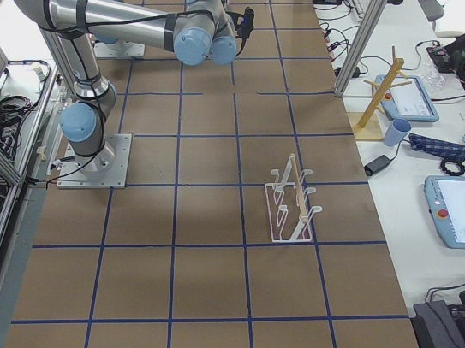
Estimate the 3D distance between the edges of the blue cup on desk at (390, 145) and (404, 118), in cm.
12.1
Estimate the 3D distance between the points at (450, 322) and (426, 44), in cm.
150.4
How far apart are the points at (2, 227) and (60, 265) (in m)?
1.069
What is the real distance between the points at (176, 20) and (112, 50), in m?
1.020
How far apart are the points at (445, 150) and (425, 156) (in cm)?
7.6
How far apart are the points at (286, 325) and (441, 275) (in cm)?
59.6
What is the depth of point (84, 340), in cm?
91.5
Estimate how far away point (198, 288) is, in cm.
99.1
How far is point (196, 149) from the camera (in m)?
1.264
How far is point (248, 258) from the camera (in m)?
1.036
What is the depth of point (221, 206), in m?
1.139
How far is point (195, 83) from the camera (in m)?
1.453
